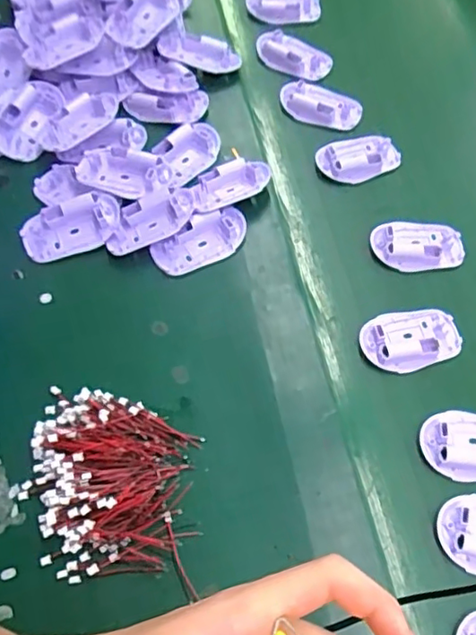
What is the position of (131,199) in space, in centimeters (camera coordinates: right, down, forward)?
(-10.3, -11.5, 60.1)

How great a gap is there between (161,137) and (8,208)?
0.173 m

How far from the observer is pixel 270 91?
702mm

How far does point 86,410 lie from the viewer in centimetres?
49.5

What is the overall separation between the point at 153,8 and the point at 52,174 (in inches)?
8.78

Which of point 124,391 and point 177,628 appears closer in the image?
point 177,628

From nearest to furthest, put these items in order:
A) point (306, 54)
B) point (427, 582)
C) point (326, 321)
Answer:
point (427, 582)
point (326, 321)
point (306, 54)

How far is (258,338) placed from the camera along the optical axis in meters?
0.536

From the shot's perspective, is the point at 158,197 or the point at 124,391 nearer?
the point at 124,391

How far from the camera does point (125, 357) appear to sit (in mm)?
532

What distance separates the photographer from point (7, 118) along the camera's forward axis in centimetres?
65.2

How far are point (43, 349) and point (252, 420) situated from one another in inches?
7.85

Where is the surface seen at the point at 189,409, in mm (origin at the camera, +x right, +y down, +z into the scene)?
(-41, 81, 506)

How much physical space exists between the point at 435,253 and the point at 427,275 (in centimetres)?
2.6

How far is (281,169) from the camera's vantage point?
0.648 m

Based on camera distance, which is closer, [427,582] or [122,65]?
[427,582]

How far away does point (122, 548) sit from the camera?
44.2cm

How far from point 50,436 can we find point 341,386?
0.817 feet

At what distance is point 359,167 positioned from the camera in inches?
25.02

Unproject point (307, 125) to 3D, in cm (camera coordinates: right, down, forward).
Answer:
(8.2, -21.9, 68.0)

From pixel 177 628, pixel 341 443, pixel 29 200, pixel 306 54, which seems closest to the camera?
pixel 177 628

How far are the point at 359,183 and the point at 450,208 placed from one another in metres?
0.104

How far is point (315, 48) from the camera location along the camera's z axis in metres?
0.728
